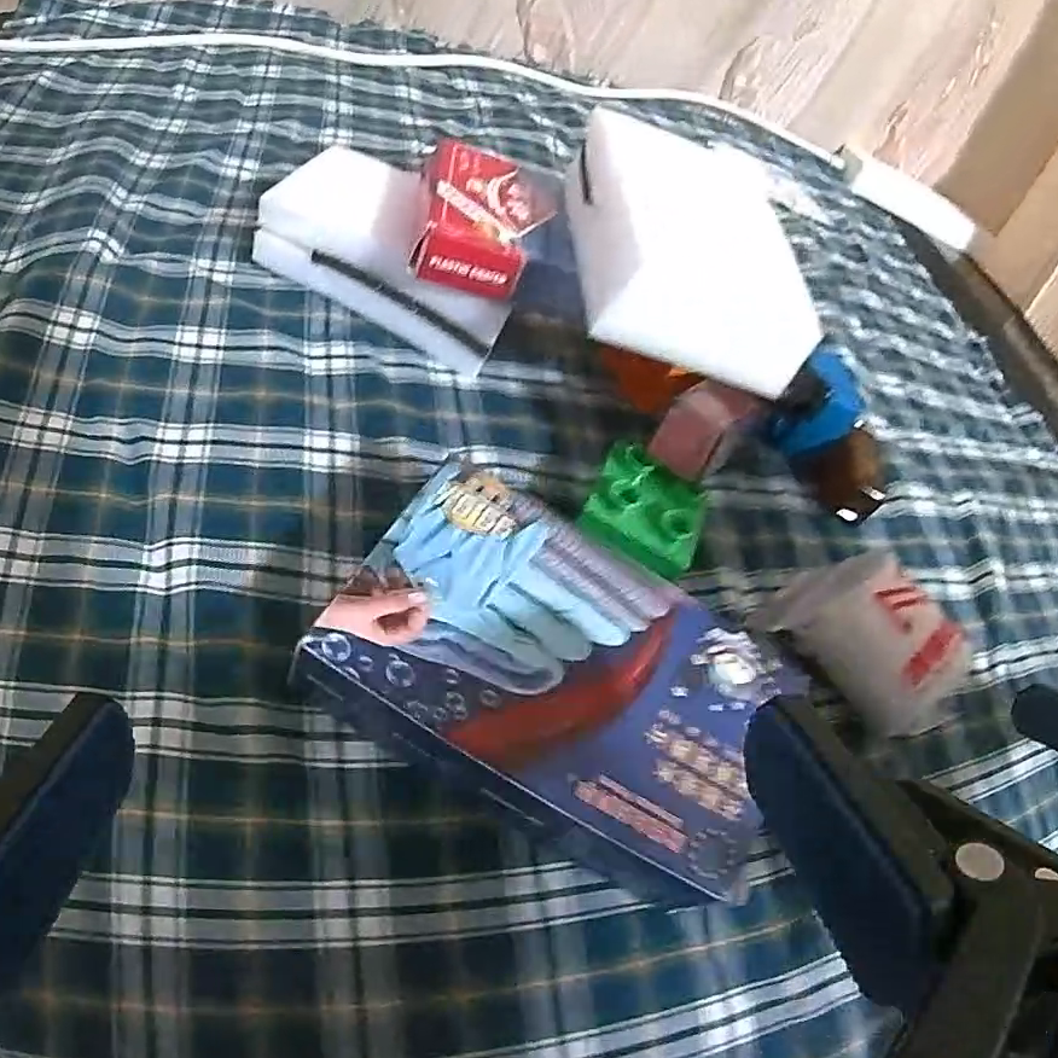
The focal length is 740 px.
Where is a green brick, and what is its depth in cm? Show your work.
Location: (644, 510)
Opposite edges: (597, 482), (699, 539)
Apparent size = sqrt((699 - 597)**2 + (539 - 482)**2) = 117 px
Physical size ~ 3.1 cm
Distance = focal length * physical size / apparent size = 740 * 3.1 / 117 = 19.6 cm
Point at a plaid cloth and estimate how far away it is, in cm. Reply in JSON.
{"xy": [13, 439], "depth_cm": 17.0}
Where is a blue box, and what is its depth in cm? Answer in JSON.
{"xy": [496, 646], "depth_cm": 14.1}
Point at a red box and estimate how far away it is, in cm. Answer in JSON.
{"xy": [483, 204], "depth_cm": 20.2}
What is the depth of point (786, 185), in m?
0.453
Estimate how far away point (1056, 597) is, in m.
0.252
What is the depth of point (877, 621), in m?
0.168
